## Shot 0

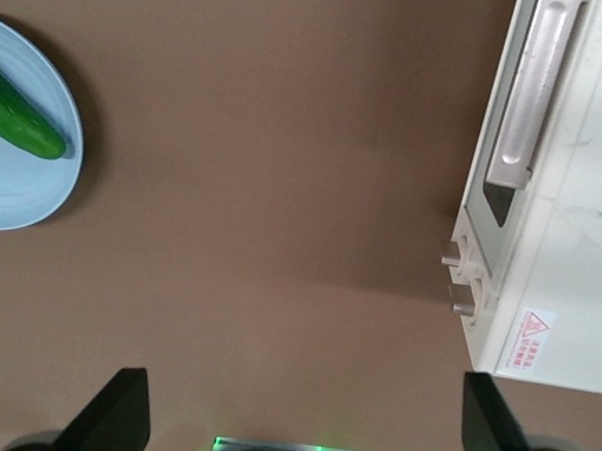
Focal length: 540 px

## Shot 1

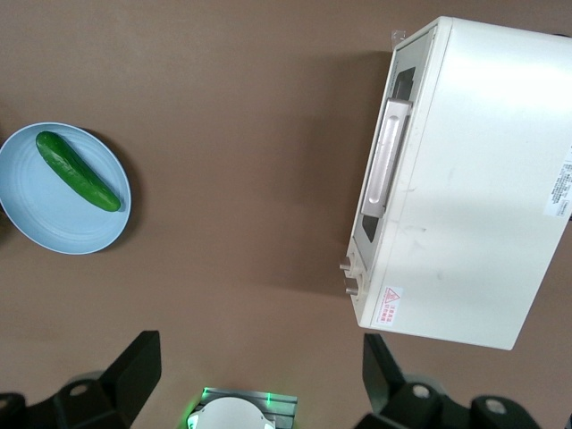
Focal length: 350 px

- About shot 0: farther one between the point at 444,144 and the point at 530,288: the point at 444,144
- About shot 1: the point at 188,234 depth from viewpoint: 61.9 cm
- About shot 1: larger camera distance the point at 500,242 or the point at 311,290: the point at 311,290
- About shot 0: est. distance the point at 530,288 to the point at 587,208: 6.6 cm
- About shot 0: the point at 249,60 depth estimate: 50.4 cm
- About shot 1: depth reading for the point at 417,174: 37.2 cm
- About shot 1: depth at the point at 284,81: 54.1 cm
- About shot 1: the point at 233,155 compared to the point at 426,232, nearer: the point at 426,232
